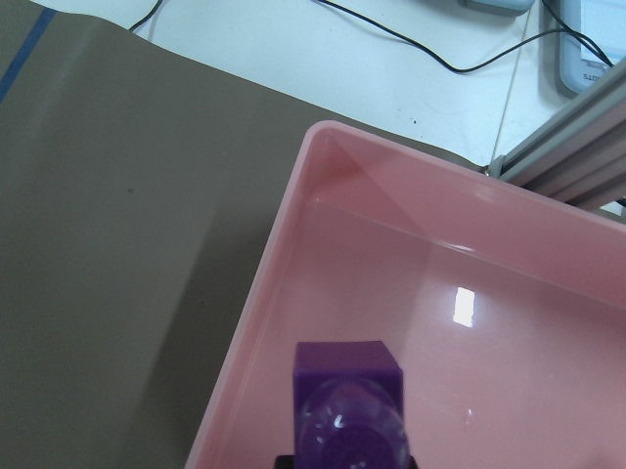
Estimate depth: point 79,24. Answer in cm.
around 35.9 cm
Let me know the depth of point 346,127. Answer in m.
around 0.248 m
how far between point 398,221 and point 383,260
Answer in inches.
around 1.2 in
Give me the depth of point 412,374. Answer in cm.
around 31.5 cm
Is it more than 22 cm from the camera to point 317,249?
yes
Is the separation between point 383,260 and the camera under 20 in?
yes
